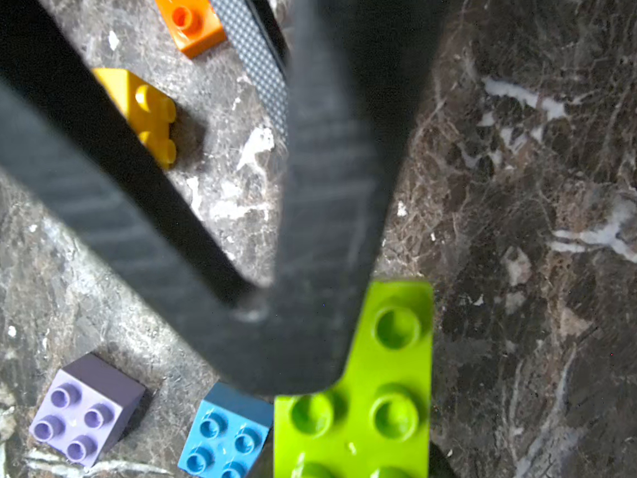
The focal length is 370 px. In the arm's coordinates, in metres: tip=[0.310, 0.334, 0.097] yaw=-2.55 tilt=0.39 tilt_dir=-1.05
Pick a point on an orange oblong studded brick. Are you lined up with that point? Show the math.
Orange oblong studded brick: pixel (190, 19)
Going straight down, the gripper lands at: (345, 462)
Gap right in the image ≈ -0.062 m
Gap up in the image ≈ 0.132 m
Image right, in the arm's axes = (cos(yaw), sin(yaw)) = (cos(-2.55), sin(-2.55)) = (-0.830, -0.558)
Image up, in the arm's axes = (-sin(yaw), cos(yaw)) = (0.558, -0.830)
Move = gap right · image right + gap up · image up = -0.062 · (-0.830, -0.558) + 0.132 · (0.558, -0.830) = (0.125, -0.075) m
New position = tip + move = (0.310, 0.334) + (0.125, -0.075) = (0.435, 0.259) m
Distance to move = √(0.125² + (-0.075)²) = 0.146 m
Lined up (within 0.02 m)? 0.146 ≥ 0.02, so no
